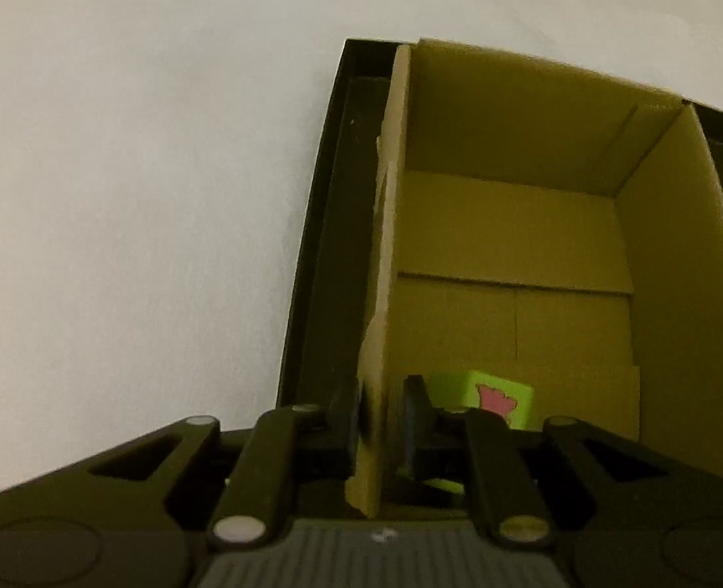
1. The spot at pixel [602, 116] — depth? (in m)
Around 0.208 metres.
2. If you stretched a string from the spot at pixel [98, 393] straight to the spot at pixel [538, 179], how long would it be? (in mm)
Around 268 millimetres.
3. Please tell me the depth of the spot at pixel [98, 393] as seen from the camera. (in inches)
Around 8.9 inches.
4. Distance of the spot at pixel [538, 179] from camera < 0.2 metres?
No.
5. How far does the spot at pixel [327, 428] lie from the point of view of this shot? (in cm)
Around 10.2 centimetres.
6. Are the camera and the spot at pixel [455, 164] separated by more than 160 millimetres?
Yes.
